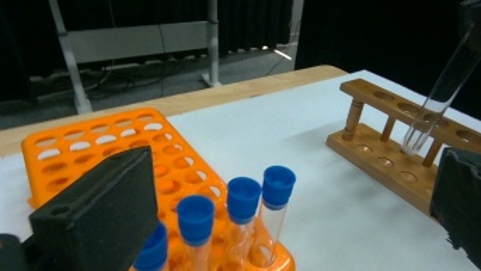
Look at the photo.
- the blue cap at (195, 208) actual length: 2 cm
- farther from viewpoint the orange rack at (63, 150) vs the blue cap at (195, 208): the orange rack
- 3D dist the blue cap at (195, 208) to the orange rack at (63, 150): 20 cm
